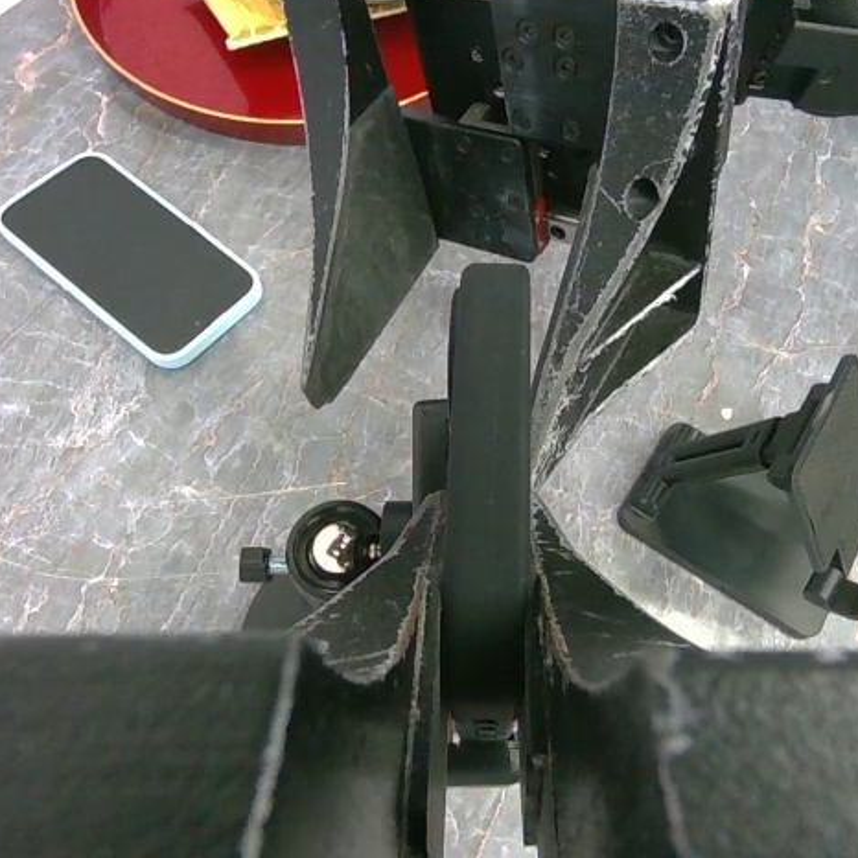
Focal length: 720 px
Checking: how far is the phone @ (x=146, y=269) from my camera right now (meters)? approximately 0.404 meters
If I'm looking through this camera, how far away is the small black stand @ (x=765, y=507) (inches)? approximately 15.0 inches
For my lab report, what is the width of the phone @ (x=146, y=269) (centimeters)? approximately 7.7 centimeters
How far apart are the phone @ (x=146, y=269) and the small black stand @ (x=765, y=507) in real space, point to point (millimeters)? approximately 364 millimeters
